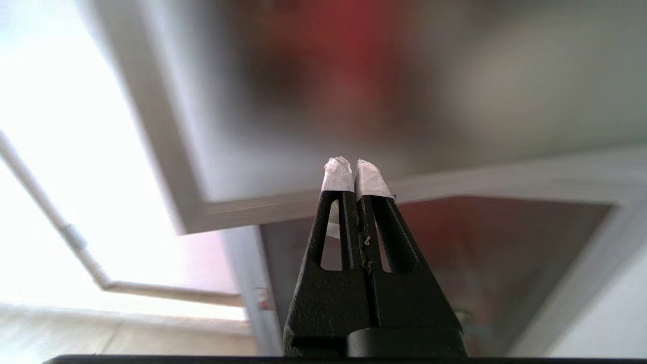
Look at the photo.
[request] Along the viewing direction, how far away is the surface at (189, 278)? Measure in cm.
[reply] approximately 108.6 cm
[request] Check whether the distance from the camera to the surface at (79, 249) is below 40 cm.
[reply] nope
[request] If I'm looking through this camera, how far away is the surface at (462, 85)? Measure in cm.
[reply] approximately 36.2 cm
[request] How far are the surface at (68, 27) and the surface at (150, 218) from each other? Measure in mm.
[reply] approximately 496 mm
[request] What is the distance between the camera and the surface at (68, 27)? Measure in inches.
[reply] approximately 24.1 in
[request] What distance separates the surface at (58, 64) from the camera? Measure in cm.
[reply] approximately 66.2 cm
